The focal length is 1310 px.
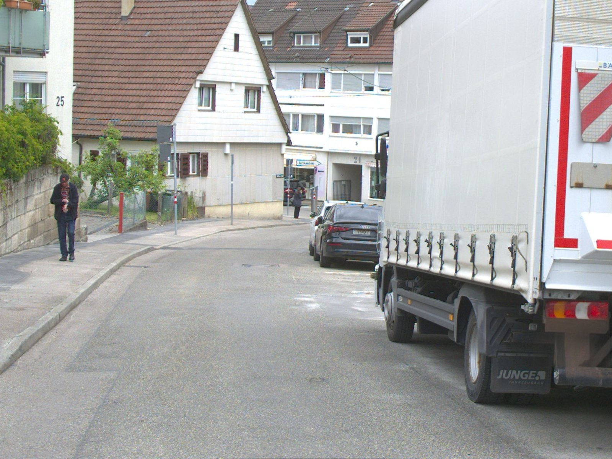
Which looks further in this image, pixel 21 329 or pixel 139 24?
pixel 139 24

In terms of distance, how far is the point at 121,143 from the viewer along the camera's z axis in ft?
170

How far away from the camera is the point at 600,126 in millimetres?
7698

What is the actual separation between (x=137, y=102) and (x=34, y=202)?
1214 inches

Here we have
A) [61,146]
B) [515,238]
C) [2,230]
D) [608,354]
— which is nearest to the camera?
[608,354]

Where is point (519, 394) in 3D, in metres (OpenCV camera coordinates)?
(1.53, 1.18, 9.38)

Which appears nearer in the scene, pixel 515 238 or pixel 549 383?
pixel 515 238

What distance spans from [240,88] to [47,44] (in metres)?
29.6

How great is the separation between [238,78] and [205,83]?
2.17m

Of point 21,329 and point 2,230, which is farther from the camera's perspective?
point 2,230

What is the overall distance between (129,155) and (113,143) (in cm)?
95

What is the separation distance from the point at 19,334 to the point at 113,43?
49.5m

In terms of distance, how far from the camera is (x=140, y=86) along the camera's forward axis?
58753mm

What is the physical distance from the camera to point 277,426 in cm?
890

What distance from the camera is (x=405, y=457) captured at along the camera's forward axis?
26.1ft

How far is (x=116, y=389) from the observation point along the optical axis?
1045cm

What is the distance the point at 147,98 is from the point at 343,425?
50.1 m

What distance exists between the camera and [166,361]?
12225mm

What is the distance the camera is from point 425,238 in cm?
1188

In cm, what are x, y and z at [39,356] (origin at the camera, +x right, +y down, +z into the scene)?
(-253, 120, 1247)

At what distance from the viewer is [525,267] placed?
808cm

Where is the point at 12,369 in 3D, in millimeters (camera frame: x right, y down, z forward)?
(-2516, 1191, 11261)

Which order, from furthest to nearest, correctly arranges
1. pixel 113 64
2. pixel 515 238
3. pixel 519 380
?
1. pixel 113 64
2. pixel 519 380
3. pixel 515 238
